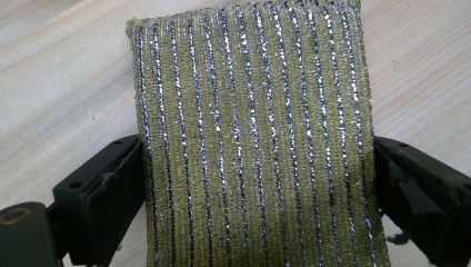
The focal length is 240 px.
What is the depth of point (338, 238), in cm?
8.0
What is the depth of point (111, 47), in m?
0.10
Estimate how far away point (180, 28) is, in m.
0.09
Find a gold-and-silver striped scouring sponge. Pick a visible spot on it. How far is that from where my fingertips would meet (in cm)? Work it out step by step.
Where the fingertips would meet: pixel (256, 149), depth: about 11.4 cm
Gold-and-silver striped scouring sponge: pixel (252, 86), depth: about 8.4 cm
Forward = object depth - fingertip depth = 8.4 - 11.4 = -3.0 cm
Right of the fingertips: about -0.4 cm
Down from the fingertips: about -2.4 cm
Straight-line distance = sqrt(forward^2 + right^2 + down^2) = sqrt((-3.0)^2 + (-0.4)^2 + (-2.4)^2) = 3.9 cm
